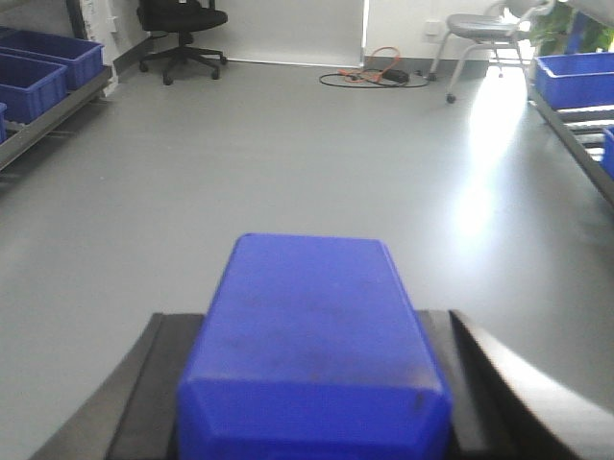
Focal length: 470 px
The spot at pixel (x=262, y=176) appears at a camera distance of 221.9 cm.
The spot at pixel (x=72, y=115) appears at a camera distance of 281.3 cm.
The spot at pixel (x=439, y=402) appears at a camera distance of 7.3 cm.
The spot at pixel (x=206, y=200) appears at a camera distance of 204.1 cm.
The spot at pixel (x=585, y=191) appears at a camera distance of 211.3 cm.
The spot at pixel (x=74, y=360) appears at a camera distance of 134.4 cm.
